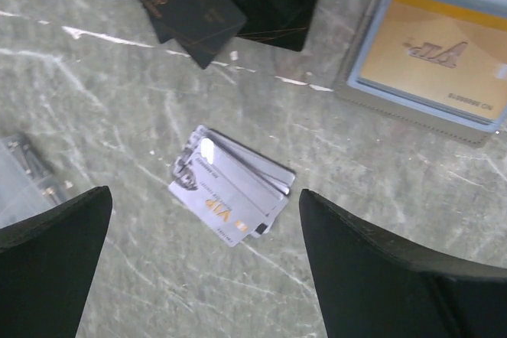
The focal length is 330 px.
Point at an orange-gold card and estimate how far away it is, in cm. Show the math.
Position in the image: (453, 54)
Edge pixels: (439, 103), (466, 9)
Span in pixels = √((466 - 439)² + (103 - 9)²) = 98 px
True span ≈ 5.6 cm
Depth = focal length · true span / span in pixels = 330 · 5.6 / 98 = 18.9 cm
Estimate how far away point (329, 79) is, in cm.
24.5
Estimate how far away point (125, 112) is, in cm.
32.6
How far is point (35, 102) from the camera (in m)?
0.37
